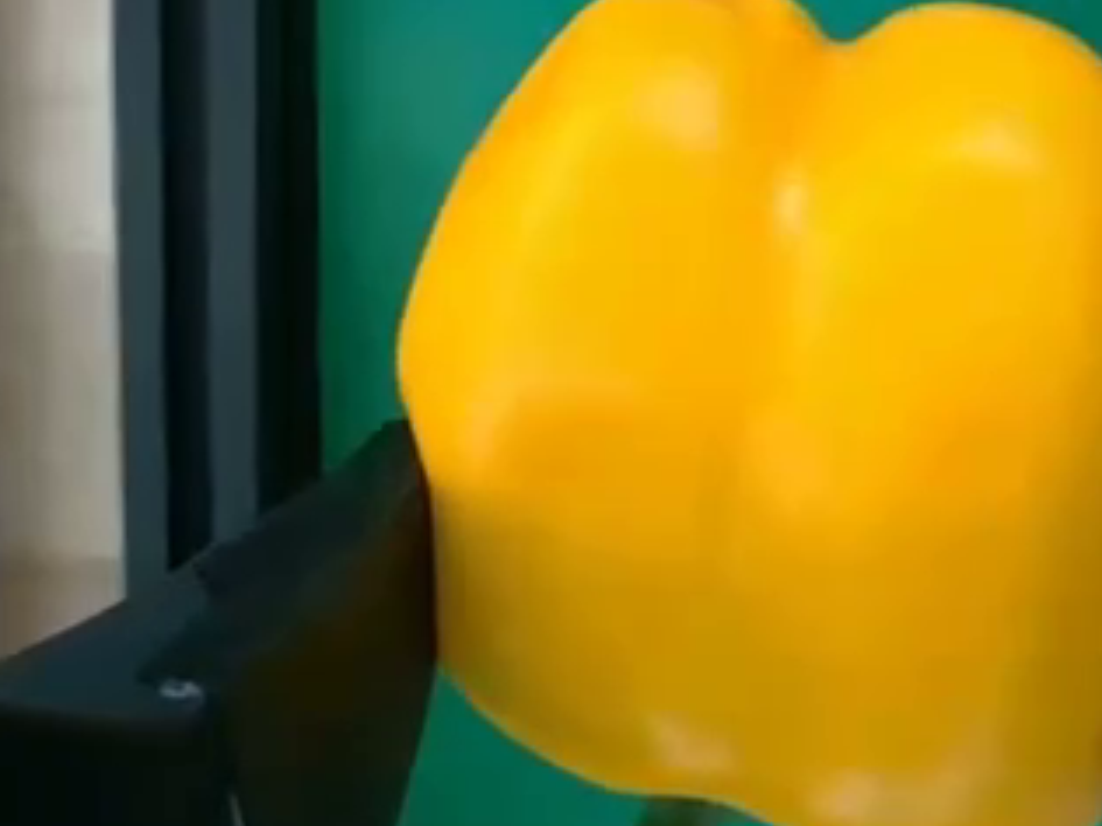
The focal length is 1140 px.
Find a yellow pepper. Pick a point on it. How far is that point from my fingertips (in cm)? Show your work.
Where the fingertips would meet: at (748, 486), depth ≈ 11.0 cm
Yellow pepper: at (792, 327), depth ≈ 7.7 cm
Ahead = object depth - fingertip depth = 7.7 - 11.0 = -3.3 cm
Right of the fingertips ≈ 0.0 cm
Down from the fingertips ≈ -1.6 cm
Total distance = sqrt(ahead^2 + right^2 + down^2) = sqrt((-3.3)^2 + 0.0^2 + (-1.6)^2) = 3.7 cm
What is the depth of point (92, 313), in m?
0.164
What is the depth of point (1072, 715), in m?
0.080
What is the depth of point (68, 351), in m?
0.165
